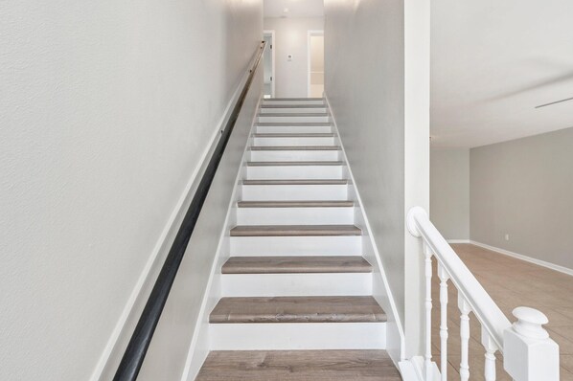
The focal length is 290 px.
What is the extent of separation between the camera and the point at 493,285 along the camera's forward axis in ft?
13.2

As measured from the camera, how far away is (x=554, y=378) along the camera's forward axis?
2.20 ft

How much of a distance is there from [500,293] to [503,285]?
0.42 m

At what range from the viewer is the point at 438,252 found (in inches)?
43.0

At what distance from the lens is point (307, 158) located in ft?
9.40

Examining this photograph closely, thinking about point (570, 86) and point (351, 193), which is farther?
point (570, 86)

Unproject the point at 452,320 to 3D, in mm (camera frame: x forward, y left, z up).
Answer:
(2672, -1540, -1202)

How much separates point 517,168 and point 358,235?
5.54 meters

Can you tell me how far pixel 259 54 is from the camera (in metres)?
3.48

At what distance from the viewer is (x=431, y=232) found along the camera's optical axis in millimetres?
1159

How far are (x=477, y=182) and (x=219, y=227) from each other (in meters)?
7.15

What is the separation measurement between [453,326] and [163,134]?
2.79 meters

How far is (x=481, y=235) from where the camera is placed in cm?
679

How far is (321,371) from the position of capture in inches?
49.5

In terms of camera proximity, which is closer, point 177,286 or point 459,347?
point 177,286

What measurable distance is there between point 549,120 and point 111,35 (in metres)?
5.53

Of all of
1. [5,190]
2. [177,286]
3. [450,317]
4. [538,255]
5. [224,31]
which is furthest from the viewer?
[538,255]

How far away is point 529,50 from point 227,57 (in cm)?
230

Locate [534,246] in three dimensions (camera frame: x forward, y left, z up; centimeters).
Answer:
(527, -456, -103)

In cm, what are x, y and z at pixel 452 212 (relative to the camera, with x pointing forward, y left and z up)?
(722, -418, -56)

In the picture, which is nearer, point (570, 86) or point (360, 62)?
point (360, 62)

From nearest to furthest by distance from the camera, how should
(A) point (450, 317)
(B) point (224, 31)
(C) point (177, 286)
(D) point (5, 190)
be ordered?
(D) point (5, 190)
(C) point (177, 286)
(B) point (224, 31)
(A) point (450, 317)

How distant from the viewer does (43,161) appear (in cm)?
58
